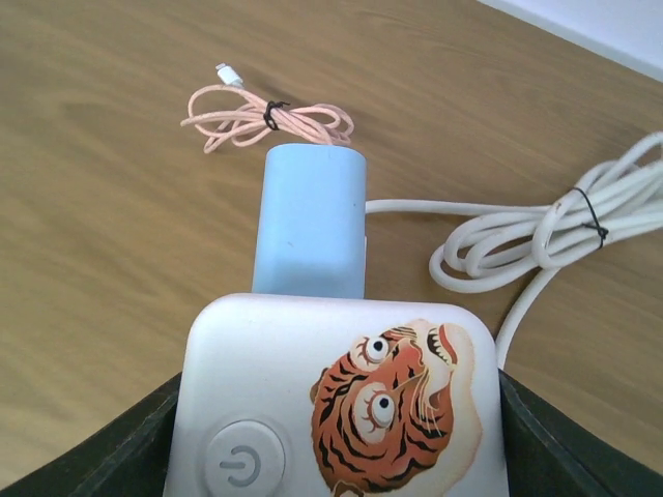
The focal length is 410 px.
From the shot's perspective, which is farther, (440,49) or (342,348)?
(440,49)

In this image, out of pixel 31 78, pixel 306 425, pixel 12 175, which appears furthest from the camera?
pixel 31 78

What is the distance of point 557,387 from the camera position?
0.22 metres

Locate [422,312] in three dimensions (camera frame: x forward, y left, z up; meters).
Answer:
(0.074, -0.016, -0.011)

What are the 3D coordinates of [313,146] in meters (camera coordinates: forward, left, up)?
(0.107, 0.005, 0.027)

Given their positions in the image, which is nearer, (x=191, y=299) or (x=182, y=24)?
(x=191, y=299)

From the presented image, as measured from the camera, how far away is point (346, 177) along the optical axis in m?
0.11

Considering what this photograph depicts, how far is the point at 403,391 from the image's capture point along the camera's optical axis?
68 mm

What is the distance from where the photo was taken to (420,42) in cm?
28.9

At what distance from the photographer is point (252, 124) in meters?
0.24

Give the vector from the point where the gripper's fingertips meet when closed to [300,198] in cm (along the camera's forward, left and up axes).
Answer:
(0.6, 0.9, 4.6)

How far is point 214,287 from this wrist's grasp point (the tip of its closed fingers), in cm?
14.5

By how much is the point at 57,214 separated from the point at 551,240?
280 mm

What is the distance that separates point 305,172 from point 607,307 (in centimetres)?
22.0

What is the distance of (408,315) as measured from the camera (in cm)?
7.4

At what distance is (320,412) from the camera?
6.6 cm

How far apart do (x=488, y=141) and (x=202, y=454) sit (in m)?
0.26

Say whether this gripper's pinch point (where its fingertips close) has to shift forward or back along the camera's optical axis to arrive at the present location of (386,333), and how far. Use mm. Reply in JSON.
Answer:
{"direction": "back", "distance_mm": 24}

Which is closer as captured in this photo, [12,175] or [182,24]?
[12,175]

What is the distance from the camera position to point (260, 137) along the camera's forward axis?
9.93 inches

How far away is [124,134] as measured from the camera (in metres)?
0.25

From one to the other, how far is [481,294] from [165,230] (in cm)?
18.6

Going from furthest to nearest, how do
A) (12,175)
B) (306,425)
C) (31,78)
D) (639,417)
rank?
(31,78) → (12,175) → (639,417) → (306,425)

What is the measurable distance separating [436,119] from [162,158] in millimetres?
178

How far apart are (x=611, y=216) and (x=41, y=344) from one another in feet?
1.04

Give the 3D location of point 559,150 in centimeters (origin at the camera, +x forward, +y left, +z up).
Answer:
(26.8, -15.1, 6.6)

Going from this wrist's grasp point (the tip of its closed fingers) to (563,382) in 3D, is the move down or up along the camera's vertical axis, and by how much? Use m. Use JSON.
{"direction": "down", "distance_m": 0.040}
